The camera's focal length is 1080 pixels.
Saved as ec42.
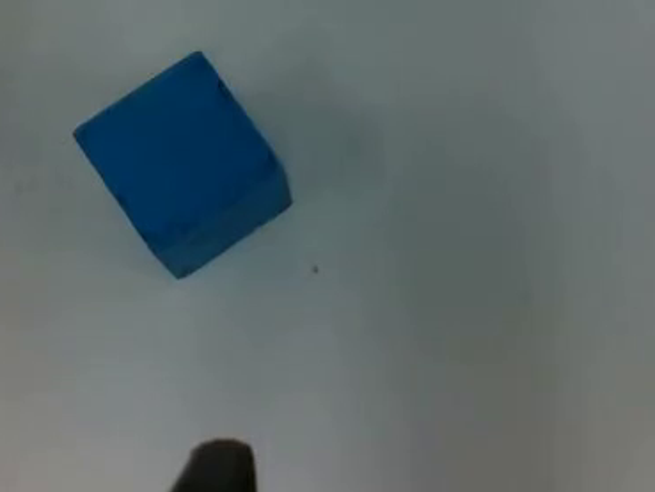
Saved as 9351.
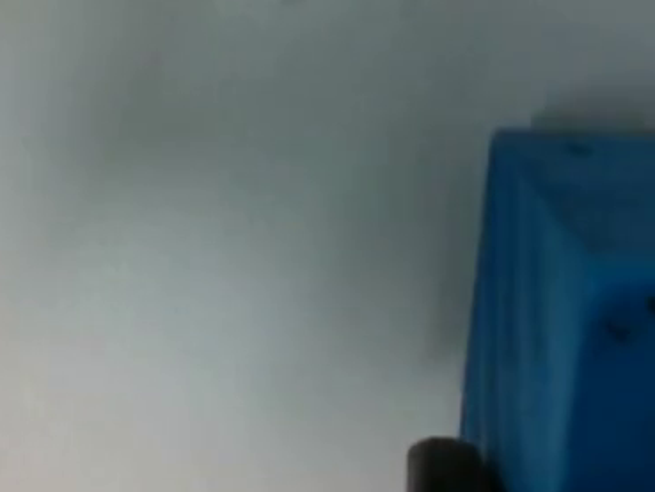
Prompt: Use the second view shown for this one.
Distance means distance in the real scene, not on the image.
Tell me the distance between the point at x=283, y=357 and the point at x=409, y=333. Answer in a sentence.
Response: distance from the point at x=283, y=357 to the point at x=409, y=333 is roughly 0.017 m

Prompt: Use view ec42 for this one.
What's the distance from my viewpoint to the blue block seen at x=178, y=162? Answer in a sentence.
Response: The blue block seen at x=178, y=162 has a depth from the camera of 0.336 m.

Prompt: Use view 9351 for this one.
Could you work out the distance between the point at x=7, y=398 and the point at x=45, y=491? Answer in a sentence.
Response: The segment joining the point at x=7, y=398 and the point at x=45, y=491 has a length of 0.015 m.

